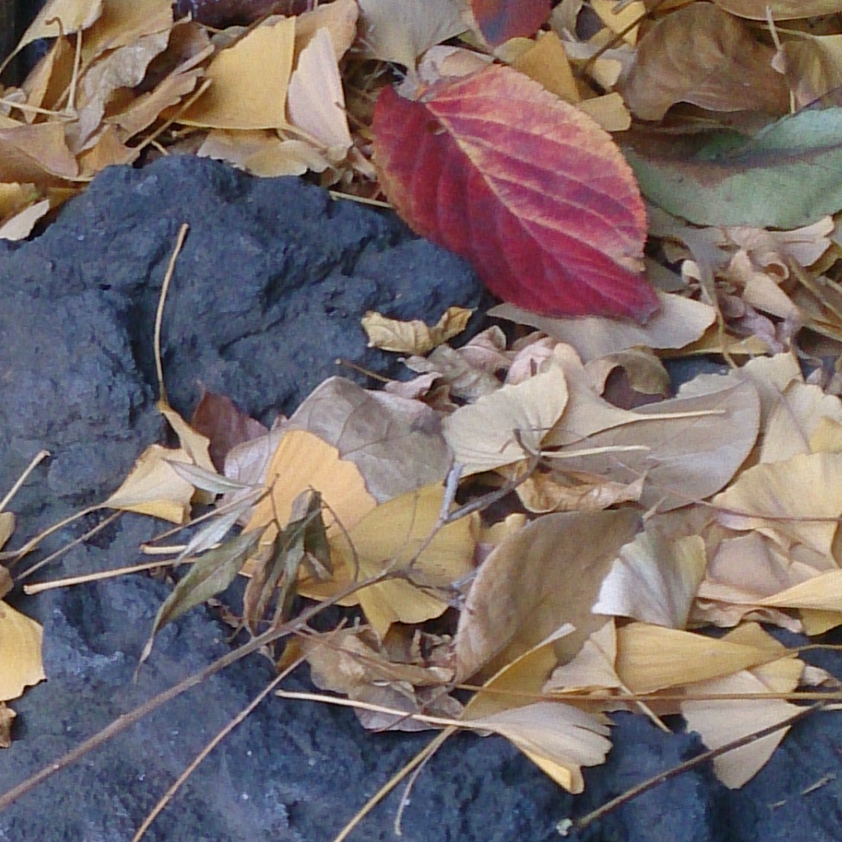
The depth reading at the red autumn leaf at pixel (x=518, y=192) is 1111 mm.
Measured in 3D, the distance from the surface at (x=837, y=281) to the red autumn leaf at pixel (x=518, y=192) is 138 mm.
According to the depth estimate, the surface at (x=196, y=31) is 1224 mm from the camera.
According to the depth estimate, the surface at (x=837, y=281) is 1153 mm from the camera.
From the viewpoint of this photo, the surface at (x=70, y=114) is 1206 mm away.
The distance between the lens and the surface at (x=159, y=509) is 1058 mm.
